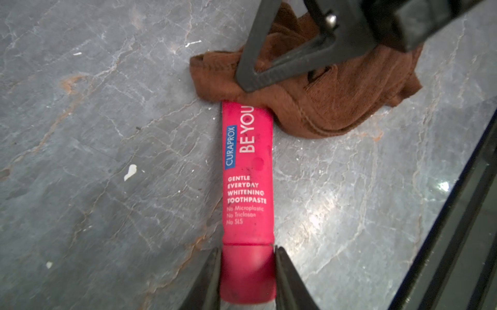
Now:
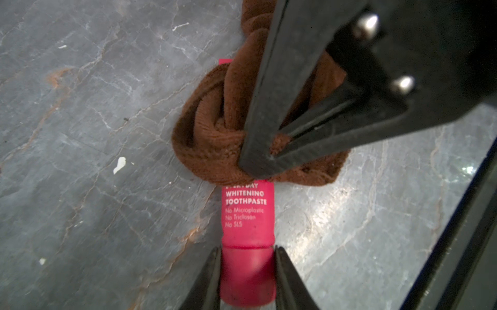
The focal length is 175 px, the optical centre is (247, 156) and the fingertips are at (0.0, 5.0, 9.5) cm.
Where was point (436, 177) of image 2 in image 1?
[417, 196]
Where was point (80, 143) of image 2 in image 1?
[91, 149]
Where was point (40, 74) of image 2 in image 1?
[54, 78]
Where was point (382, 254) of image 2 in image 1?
[370, 264]
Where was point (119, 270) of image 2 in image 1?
[126, 275]
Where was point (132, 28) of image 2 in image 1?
[146, 41]
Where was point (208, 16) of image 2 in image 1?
[219, 36]
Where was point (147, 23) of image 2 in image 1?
[161, 37]
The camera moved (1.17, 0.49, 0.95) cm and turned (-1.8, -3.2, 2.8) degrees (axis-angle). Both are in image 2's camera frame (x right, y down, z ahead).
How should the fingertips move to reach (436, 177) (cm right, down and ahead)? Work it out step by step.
Same point in image 1: (417, 196)
Lens distortion: small
Without the rotation = (417, 196) rotated by (1.8, 3.2, -2.8) degrees = (438, 183)
Disparity in y = 183 - 177 = 6 px, too small to triangulate
Estimated depth ≈ 13.1 cm
Right of the camera ≈ 14.3 cm
Down from the camera ≈ 1.5 cm
Offset = (right, down, depth) - fingertips = (14.3, 1.5, 13.1) - (0.0, 5.0, 9.5) = (14.3, -3.5, 3.6) cm
Between the fingers? no
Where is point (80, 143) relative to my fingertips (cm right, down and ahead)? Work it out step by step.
Same point in image 1: (91, 149)
Lens distortion: small
Without the rotation = (91, 149) rotated by (1.8, 3.2, -2.8) degrees = (107, 151)
Disparity in x = 107 - 80 = 27 px
Pixels from centre = 107 - 247 = -140 px
Depth = (focal length · move right - pixels from centre · move ahead) / disparity = (175 · 1.17 - (-140) · 0.95) / 27 = (204.75 - (-133)) / 27 = 337.75 / 27 = 12.5 cm
Right of the camera = (x - centre x) · depth / focal length = (80 - 247) · 12.5 / 175 = -11.9 cm
Down from the camera = (y - centre y) · depth / focal length = (143 - 156) · 12.5 / 175 = -0.9 cm
Offset = (right, down, depth) - fingertips = (-11.9, -0.9, 12.5) - (0.0, 5.0, 9.5) = (-11.9, -5.9, 3.0) cm
Between the fingers? no
